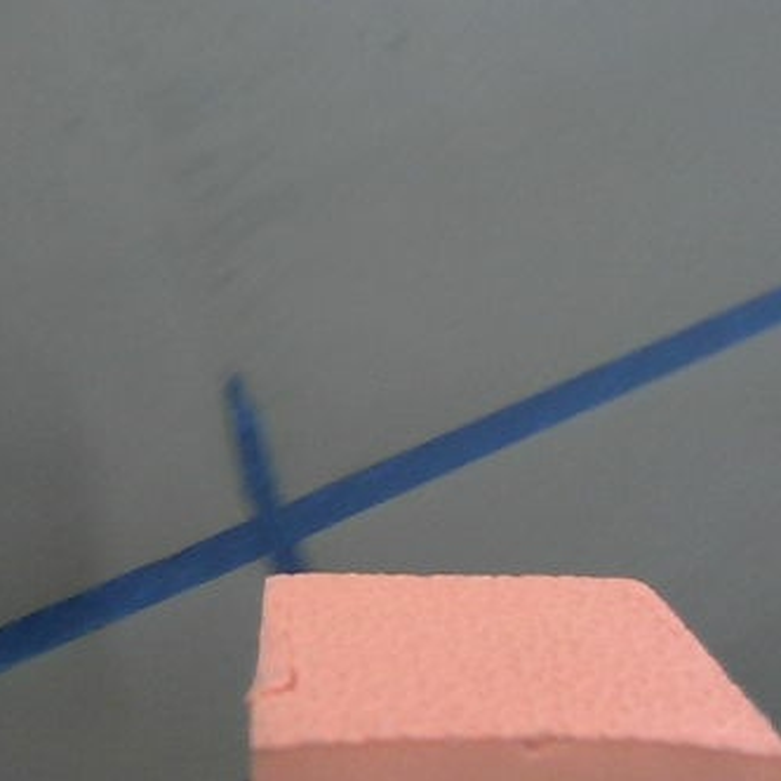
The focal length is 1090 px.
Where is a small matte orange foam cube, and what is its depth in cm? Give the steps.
Pixel: (403, 688)
Endpoints: (252, 689), (737, 689)
Span in pixels = 737 − 252 = 485 px
Actual span ≈ 4.5 cm
Distance = focal length × actual span / span in pixels = 1090 × 4.5 / 485 = 10.1 cm
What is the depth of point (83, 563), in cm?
26.8
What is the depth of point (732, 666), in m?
0.302
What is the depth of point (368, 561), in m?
0.284
